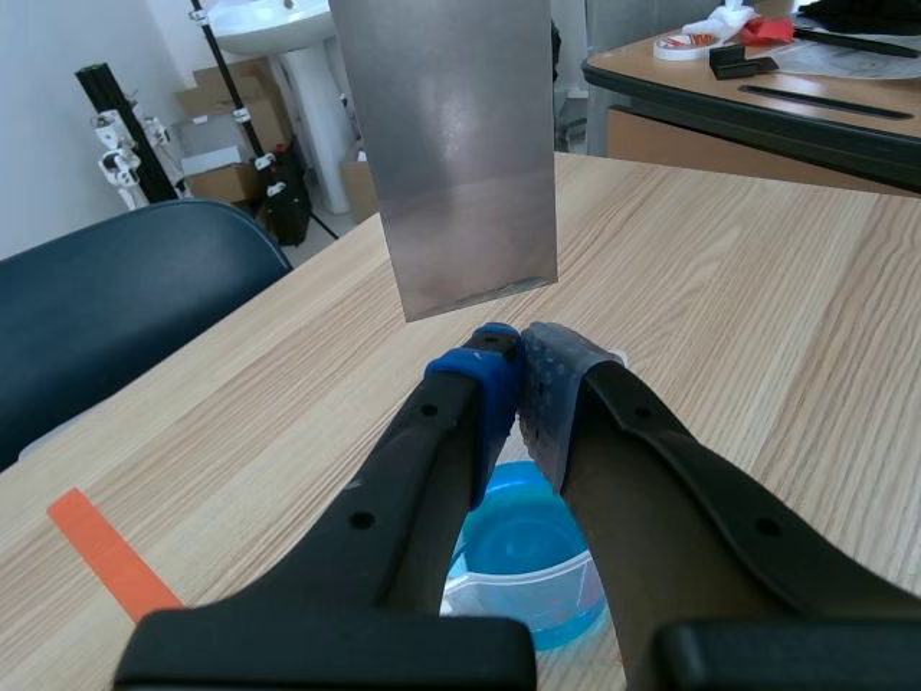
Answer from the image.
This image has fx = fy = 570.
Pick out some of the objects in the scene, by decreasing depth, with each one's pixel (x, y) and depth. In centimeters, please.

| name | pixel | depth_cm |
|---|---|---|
| cardboard box | [272, 127] | 220.7 |
| cardboard box | [360, 193] | 217.0 |
| cardboard box | [259, 69] | 216.5 |
| cardboard box | [242, 182] | 199.8 |
| white pedestal sink | [294, 30] | 190.4 |
| black plastic part | [98, 82] | 142.5 |
| white tape roll | [677, 46] | 74.2 |
| red cloth | [759, 30] | 71.7 |
| black plastic part | [825, 38] | 68.3 |
| black plastic part | [726, 62] | 65.8 |
| dark blue chair | [85, 313] | 46.9 |
| orange tape strip | [135, 586] | 28.7 |
| blue plastic cup | [523, 554] | 23.1 |
| metal sheet | [454, 98] | 10.5 |
| black plastic part | [354, 605] | 5.8 |
| black plastic part | [737, 655] | 4.4 |

